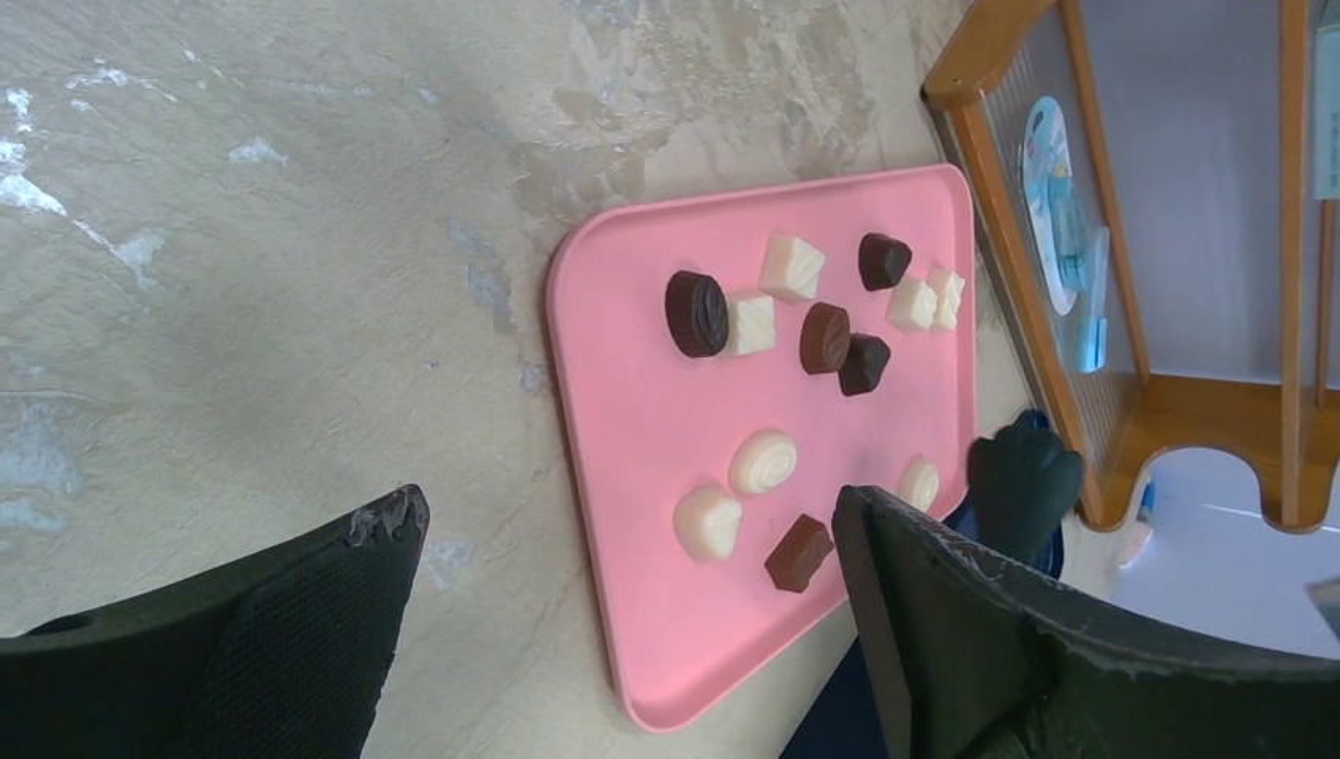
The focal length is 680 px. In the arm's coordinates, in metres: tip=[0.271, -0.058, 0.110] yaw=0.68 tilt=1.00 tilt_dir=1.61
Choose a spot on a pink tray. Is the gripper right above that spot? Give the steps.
Pink tray: at (662, 410)
Going straight down, the gripper lands at: (444, 441)
Offset right in the image ≈ 0.092 m
Offset up in the image ≈ 0.003 m
Image right, in the arm's axes = (cos(yaw), sin(yaw)) = (cos(0.68), sin(0.68)) = (0.778, 0.629)
Image up, in the arm's axes = (-sin(yaw), cos(yaw)) = (-0.629, 0.778)
Move = offset right × image right + offset up × image up = 0.092 × (0.778, 0.629) + 0.003 × (-0.629, 0.778) = (0.070, 0.060) m
Target = tip + move = (0.271, -0.058) + (0.070, 0.060) = (0.341, 0.002) m
Length of the move = √(0.070² + 0.060²) = 0.092 m
Lined up (within 0.02 m)? 0.092 ≥ 0.02, so no
